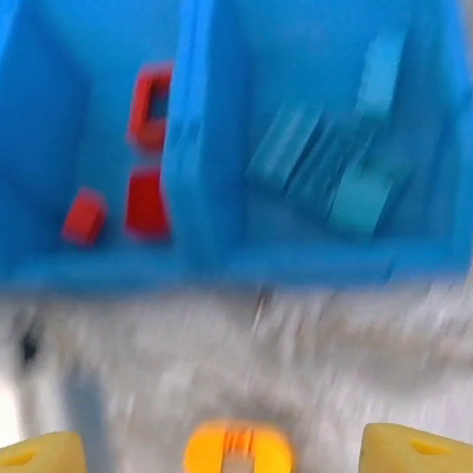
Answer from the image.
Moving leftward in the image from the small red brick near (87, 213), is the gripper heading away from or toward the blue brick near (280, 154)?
Away from
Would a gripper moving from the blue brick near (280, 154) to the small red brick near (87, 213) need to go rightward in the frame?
No
